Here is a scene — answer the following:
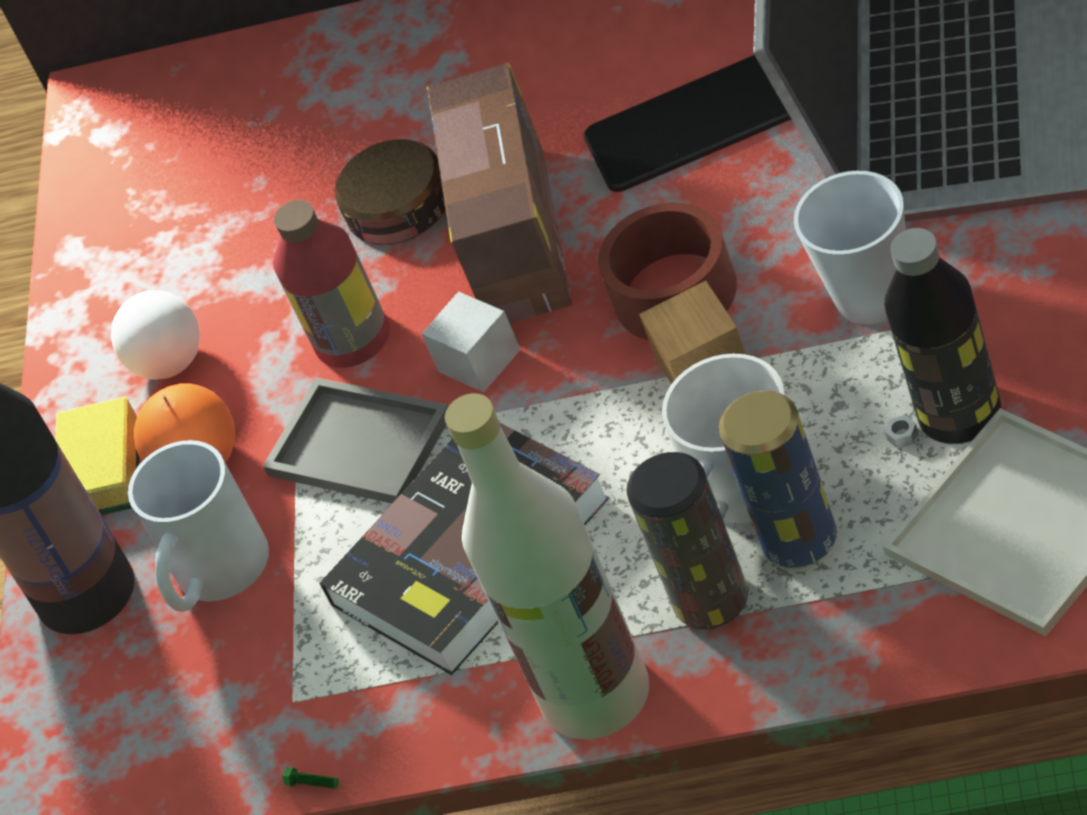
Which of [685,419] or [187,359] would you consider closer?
[685,419]

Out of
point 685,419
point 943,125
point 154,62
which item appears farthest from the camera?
point 154,62

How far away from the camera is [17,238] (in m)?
3.734

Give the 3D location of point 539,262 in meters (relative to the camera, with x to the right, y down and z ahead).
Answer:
(-0.003, -0.106, 2.459)

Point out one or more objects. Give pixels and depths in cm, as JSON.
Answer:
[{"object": "cube", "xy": [690, 330], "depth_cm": 237.7}]

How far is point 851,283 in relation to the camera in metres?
2.366

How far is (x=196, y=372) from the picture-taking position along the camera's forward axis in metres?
2.559

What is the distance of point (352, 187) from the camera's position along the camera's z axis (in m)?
2.589

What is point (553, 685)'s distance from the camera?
220.0 cm

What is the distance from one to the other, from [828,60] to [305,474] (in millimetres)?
487

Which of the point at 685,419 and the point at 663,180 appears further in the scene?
the point at 663,180

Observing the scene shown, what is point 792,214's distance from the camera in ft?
8.192

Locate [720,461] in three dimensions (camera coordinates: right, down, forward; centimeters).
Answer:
(11.9, 3.6, 227.3)

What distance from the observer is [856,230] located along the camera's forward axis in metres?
2.415

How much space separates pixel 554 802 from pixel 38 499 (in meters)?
0.874

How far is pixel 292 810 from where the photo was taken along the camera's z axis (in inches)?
89.49

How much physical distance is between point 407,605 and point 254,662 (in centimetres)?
12.4

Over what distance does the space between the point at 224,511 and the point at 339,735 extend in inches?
7.14
